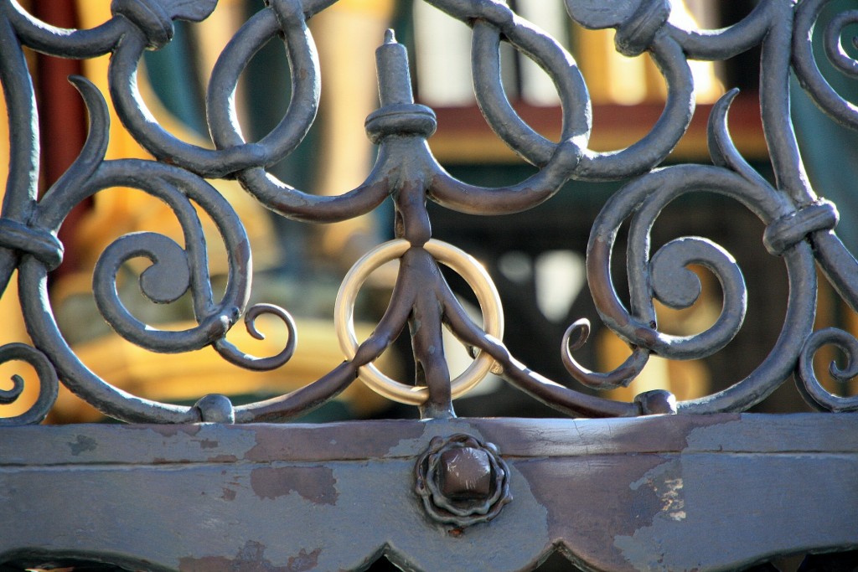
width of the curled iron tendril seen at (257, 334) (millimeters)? 47
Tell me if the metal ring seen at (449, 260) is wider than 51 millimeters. Yes
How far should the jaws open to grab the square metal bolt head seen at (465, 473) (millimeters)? 34
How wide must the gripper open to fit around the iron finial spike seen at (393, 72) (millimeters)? 19
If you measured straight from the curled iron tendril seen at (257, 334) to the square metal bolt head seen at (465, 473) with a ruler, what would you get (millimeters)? 155
